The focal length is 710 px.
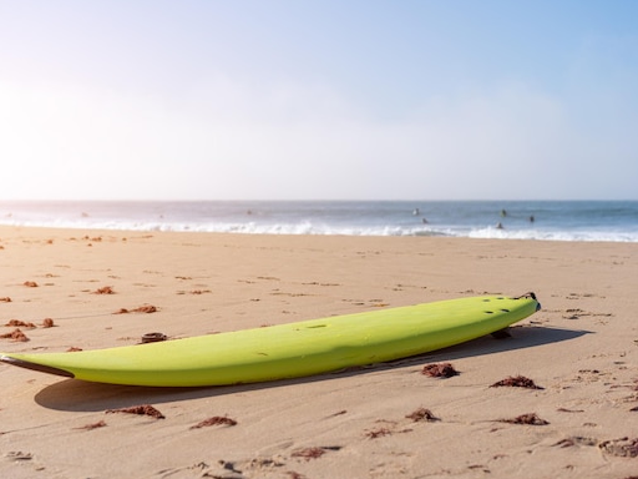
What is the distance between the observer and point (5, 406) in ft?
10.6

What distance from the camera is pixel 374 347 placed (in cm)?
408

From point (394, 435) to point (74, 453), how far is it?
4.08 ft

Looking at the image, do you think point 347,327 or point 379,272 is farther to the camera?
point 379,272

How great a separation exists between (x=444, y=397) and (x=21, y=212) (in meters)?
55.0

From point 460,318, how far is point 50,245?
10857 millimetres

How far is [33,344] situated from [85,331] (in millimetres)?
530

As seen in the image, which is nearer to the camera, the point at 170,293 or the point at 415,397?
the point at 415,397

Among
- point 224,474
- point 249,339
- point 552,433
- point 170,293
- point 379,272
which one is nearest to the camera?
point 224,474

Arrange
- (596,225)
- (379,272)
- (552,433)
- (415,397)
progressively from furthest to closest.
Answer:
(596,225) > (379,272) > (415,397) > (552,433)

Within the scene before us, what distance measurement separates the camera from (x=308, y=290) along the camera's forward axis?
24.1 feet

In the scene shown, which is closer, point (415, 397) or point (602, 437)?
point (602, 437)

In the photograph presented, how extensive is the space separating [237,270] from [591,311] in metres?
4.74

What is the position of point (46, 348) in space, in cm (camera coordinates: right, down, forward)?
(-171, 69, 441)

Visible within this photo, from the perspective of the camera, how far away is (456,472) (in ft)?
8.15

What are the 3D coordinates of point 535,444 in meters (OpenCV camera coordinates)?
(0.83, 0.79, 2.75)

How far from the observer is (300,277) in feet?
27.8

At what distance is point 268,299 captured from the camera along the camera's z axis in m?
6.59

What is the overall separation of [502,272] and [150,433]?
6903mm

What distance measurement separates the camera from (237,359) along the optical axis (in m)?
3.65

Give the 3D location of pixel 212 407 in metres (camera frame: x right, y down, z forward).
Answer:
(-0.49, 0.77, 3.25)

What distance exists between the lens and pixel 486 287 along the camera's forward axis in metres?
7.61

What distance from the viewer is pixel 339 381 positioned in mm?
3703
